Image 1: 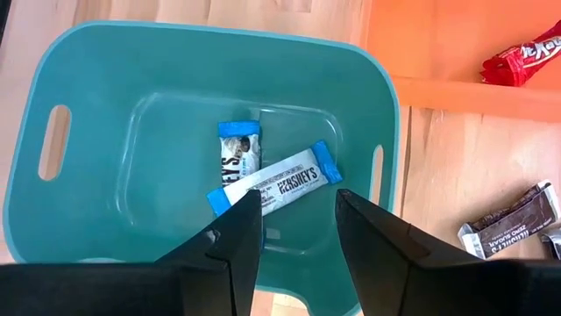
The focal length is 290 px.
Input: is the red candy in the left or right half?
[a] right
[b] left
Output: [a]
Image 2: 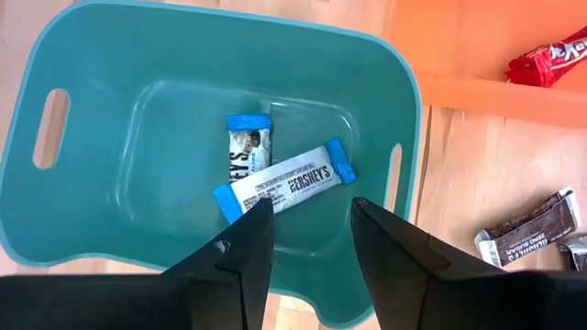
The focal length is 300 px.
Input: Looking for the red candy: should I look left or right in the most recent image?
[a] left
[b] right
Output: [b]
